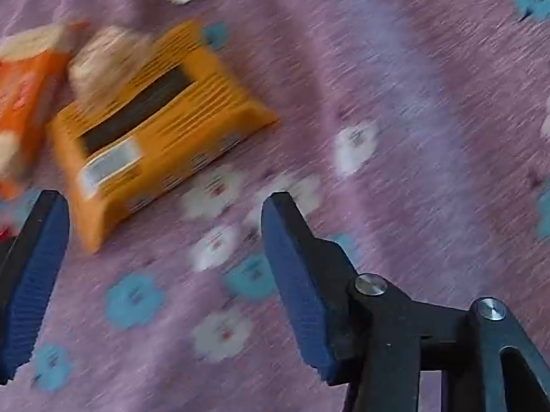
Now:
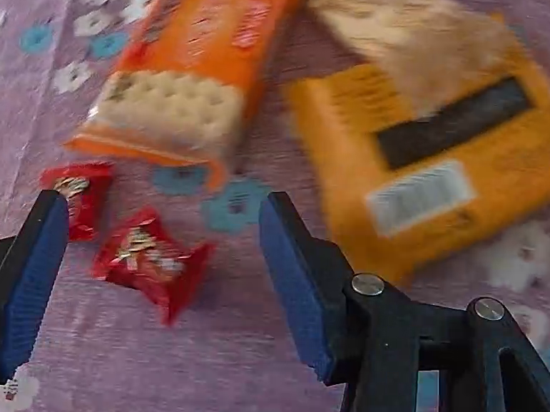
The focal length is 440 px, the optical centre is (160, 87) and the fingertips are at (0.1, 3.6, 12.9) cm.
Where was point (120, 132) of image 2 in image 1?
out of view
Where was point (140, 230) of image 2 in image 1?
out of view
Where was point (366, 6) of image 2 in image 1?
[87, 54]
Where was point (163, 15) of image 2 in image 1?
out of view
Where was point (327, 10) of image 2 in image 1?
[73, 65]
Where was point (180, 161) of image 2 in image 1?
out of view
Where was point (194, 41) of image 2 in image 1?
out of view
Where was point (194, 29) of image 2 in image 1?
out of view
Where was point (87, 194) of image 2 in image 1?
out of view
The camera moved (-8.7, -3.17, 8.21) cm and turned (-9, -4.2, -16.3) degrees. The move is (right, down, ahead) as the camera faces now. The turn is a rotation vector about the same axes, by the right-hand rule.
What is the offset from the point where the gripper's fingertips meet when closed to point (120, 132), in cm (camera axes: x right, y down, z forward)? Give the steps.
Same point in image 1: out of view, so can't triangulate
Depth ≈ 15.7 cm
Right of the camera = (x − centre x) × depth ÷ focal length = (120 − 160) × 15.7 ÷ 440 = -1.4 cm
Down from the camera = (y − centre y) × depth ÷ focal length = (132 − 87) × 15.7 ÷ 440 = 1.6 cm
From the fingertips = (right, down, depth) − fingertips = (-1.4, 1.6, 15.7) − (0.1, 3.6, 12.9) = (-1.5, -2.0, 2.8) cm
Between the fingers? no
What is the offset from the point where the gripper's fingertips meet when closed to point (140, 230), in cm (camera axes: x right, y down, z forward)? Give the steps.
Same point in image 1: out of view, so can't triangulate
Depth ≈ 13.7 cm
Right of the camera ≈ -0.7 cm
Down from the camera ≈ 4.6 cm
From the fingertips = (right, down, depth) − fingertips = (-0.7, 4.6, 13.7) − (0.1, 3.6, 12.9) = (-0.8, 1.0, 0.8) cm
Between the fingers? maybe
